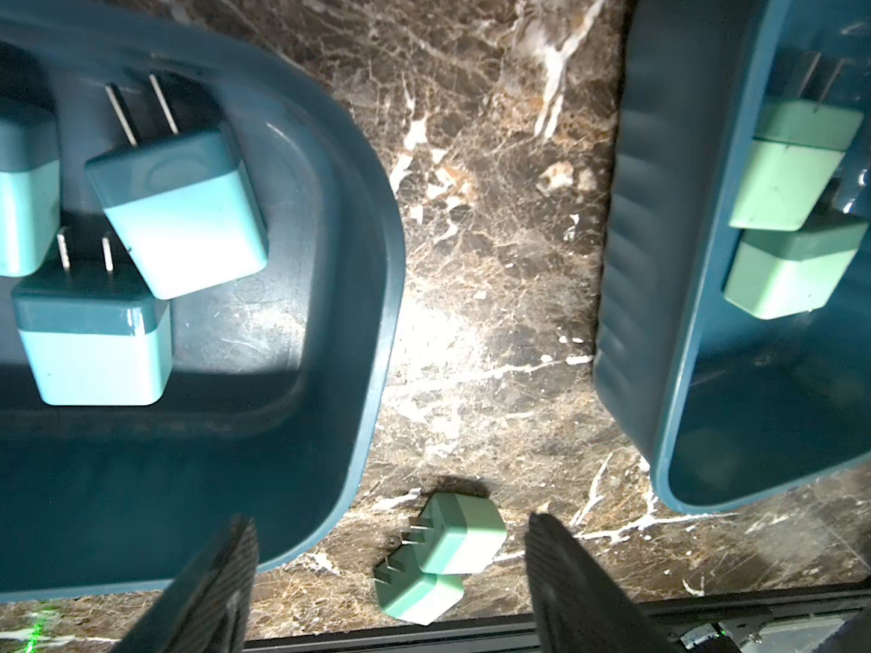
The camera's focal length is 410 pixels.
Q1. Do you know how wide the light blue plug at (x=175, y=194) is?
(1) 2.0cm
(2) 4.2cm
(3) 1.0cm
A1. 2

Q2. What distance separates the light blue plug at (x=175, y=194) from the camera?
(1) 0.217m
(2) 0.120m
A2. 2

